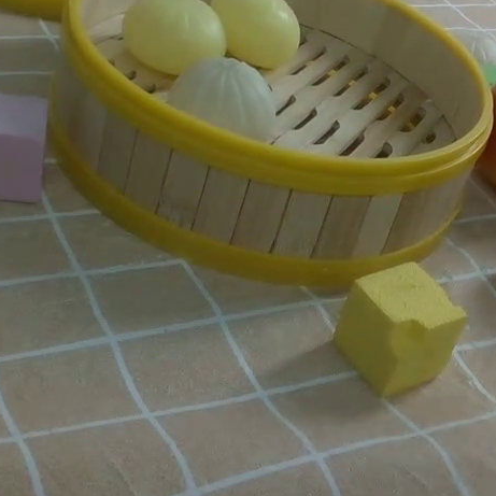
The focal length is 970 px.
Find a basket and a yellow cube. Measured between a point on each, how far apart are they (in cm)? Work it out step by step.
Basket: pixel (321, 207), depth ≈ 41.4 cm
Yellow cube: pixel (402, 322), depth ≈ 38.0 cm
Difference in the image plane ≈ 5.2 cm
Depth difference = 41.4 - 38.0 = 3.4 cm
Distance = √(difference in the image plane² + depth difference²) = √(5.2² + 3.4²) = 6.2 cm
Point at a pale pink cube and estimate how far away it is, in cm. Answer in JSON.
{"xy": [5, 117], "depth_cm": 42.5}
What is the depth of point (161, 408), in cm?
35.6
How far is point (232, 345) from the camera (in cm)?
39.3
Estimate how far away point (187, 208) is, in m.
0.42
